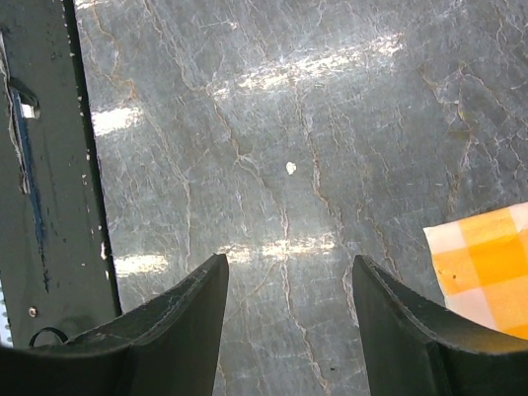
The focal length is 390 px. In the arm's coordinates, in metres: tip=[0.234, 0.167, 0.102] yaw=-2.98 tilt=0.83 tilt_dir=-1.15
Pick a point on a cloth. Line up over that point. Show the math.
Cloth: pixel (524, 271)
Where the gripper would land: (333, 236)
Error right in the picture ≈ 0.104 m
Error up in the picture ≈ -0.015 m
Picture right, in the arm's axes = (cos(yaw), sin(yaw)) = (cos(-2.98), sin(-2.98)) = (-0.987, -0.161)
Picture up, in the arm's axes = (-sin(yaw), cos(yaw)) = (0.161, -0.987)
Move = error right · picture right + error up · picture up = 0.104 · (-0.987, -0.161) + (-0.015) · (0.161, -0.987) = (-0.105, -0.002) m
Goal = tip + move = (0.234, 0.167) + (-0.105, -0.002) = (0.129, 0.165) m
Length of the move = √((-0.105)² + (-0.002)²) = 0.105 m
Lined up before moving (within 0.02 m)? 0.105 ≥ 0.02, so no
